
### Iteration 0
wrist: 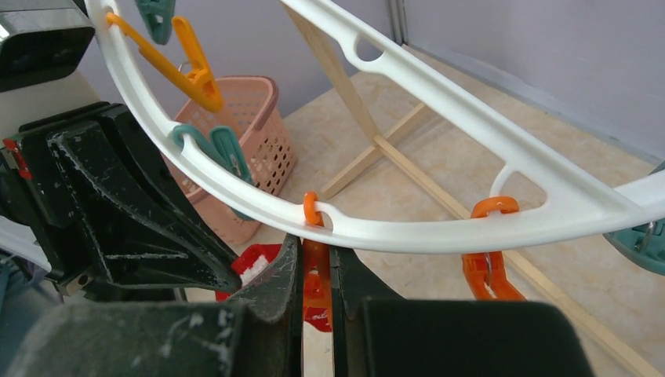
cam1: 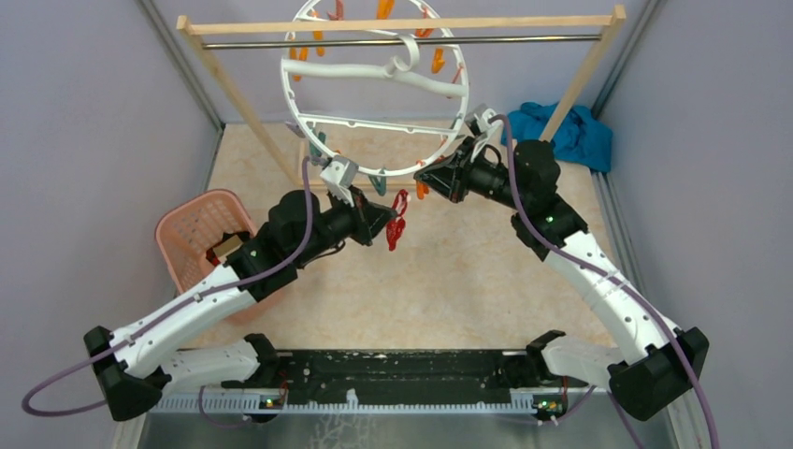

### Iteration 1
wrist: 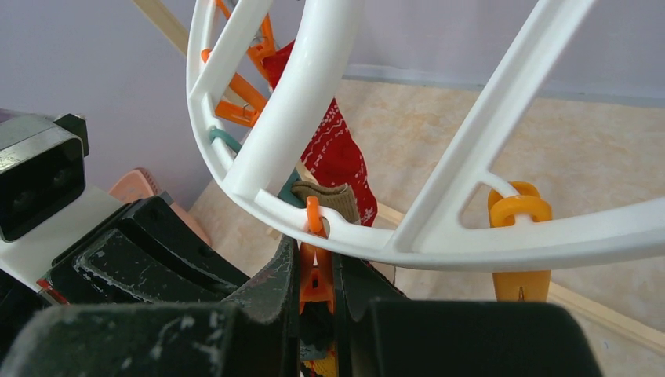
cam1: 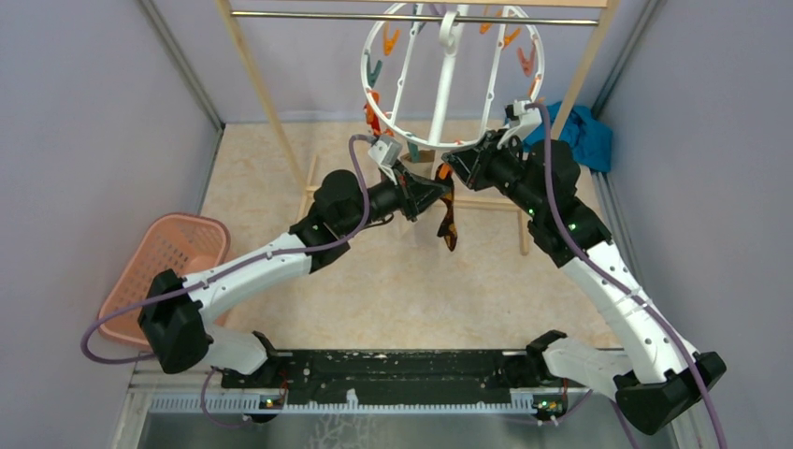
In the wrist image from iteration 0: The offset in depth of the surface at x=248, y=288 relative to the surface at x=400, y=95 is -658 millimetres.
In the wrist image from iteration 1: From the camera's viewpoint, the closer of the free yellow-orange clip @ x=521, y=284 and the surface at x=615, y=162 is the free yellow-orange clip @ x=521, y=284.
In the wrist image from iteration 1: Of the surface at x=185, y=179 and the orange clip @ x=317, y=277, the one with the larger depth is the surface at x=185, y=179.
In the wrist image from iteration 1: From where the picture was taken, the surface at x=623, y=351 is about 361 millimetres away.
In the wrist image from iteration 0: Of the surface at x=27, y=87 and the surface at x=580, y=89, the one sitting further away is the surface at x=580, y=89.
